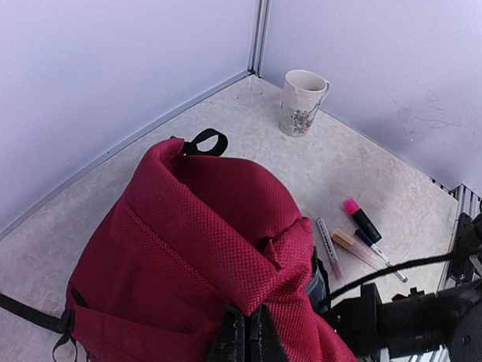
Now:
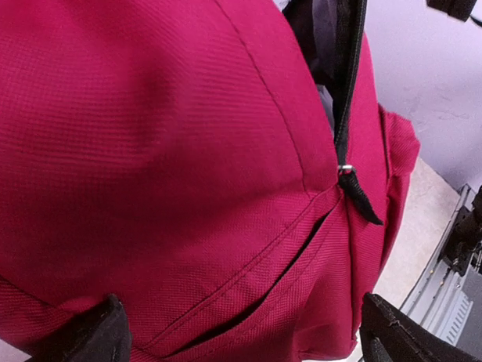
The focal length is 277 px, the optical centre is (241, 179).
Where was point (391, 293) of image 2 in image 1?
hidden
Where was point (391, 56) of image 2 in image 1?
[378, 69]
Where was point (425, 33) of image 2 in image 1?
[412, 44]
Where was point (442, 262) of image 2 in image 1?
[450, 279]
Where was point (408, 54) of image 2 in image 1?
[396, 67]
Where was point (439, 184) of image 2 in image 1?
[438, 195]
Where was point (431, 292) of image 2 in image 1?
hidden
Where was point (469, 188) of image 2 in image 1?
[465, 187]
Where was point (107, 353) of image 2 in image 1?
on the gripper
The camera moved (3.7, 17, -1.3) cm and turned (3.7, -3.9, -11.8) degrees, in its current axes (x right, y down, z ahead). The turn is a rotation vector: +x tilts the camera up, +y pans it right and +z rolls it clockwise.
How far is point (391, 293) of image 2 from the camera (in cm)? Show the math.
Match in image 1: hidden, so can't triangulate
Estimated depth ~ 34.8 cm
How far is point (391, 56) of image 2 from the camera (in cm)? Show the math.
Match in image 1: (378, 69)
Lens distortion: too large to triangulate
Estimated depth ~ 61.6 cm
